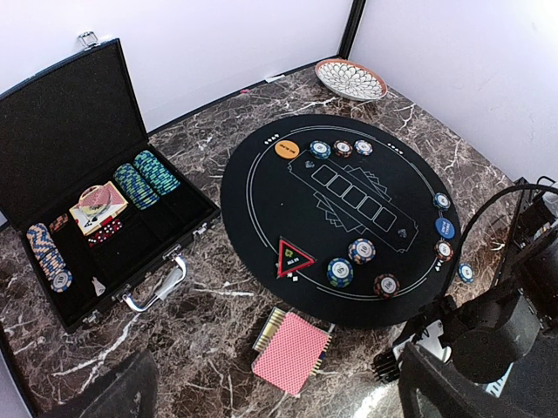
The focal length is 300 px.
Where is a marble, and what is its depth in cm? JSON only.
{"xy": [200, 334], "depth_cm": 37.6}
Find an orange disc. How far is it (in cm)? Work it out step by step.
Location: (288, 150)
Endpoints: (275, 149), (299, 149)
Size in pixels = 299 − 275 = 24 px
Actual size ≈ 4.8 cm
Distance from the camera = focal length × actual size ÷ size in pixels = 300 × 4.8 ÷ 24 = 60.0 cm
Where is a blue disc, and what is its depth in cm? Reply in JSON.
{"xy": [445, 226], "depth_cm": 52.7}
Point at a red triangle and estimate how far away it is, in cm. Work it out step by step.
Location: (301, 259)
Endpoints: (279, 256), (314, 258)
Size in pixels = √((314 − 279)² + (258 − 256)²) = 35 px
Actual size ≈ 5.5 cm
Distance from the camera = focal length × actual size ÷ size in pixels = 300 × 5.5 ÷ 35 = 47.1 cm
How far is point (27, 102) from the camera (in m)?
0.313
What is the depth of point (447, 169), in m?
0.638
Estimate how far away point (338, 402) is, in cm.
34.0
